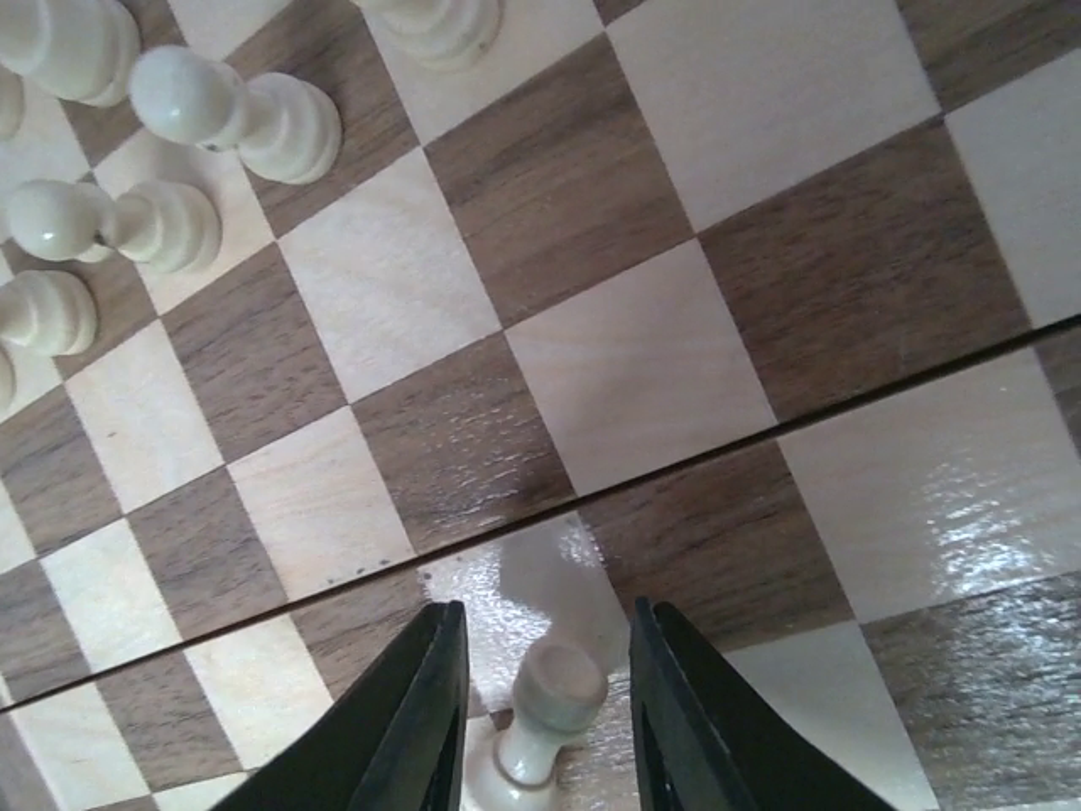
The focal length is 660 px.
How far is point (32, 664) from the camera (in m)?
0.152
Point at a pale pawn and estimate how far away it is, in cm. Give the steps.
Pixel: (279, 122)
Opposite edges: (132, 78), (338, 147)
Size in the image = √((338 - 132)² + (147 - 78)²) = 217 px
Real size ≈ 2.8 cm
Distance from the camera = focal length · real size / size in the image = 660 · 2.8 / 217 = 8.5 cm
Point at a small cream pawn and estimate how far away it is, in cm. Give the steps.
Pixel: (46, 308)
Opposite edges: (48, 271), (48, 355)
Size in the image = 355 - 271 = 84 px
Real size ≈ 1.6 cm
Distance from the camera = focal length · real size / size in the image = 660 · 1.6 / 84 = 12.6 cm
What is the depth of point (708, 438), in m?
0.091
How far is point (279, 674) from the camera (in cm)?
12.6
